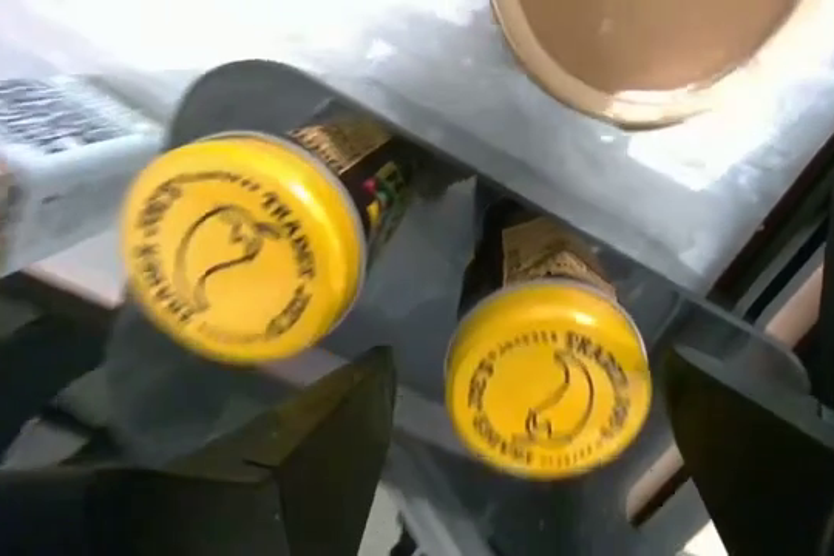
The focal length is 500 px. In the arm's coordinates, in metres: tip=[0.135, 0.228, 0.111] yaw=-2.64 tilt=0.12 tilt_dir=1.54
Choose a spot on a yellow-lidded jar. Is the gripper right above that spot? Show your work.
Yellow-lidded jar: at (547, 374)
Where the gripper would land: (534, 356)
Offset right in the image ≈ 0.003 m
Offset up in the image ≈ -0.005 m
Image right, in the arm's axes = (cos(yaw), sin(yaw)) = (cos(-2.64), sin(-2.64)) = (-0.877, -0.481)
Image up, in the arm's axes = (-sin(yaw), cos(yaw)) = (0.481, -0.877)
Move = offset right * image right + offset up * image up = 0.003 * (-0.877, -0.481) + (-0.005) * (0.481, -0.877) = (-0.005, 0.003) m
Goal = tip + move = (0.135, 0.228) + (-0.005, 0.003) = (0.130, 0.231) m
Distance to move = sqrt((-0.005)^2 + 0.003^2) = 0.006 m
Lined up (within 0.02 m)? 0.006 < 0.02, so yes
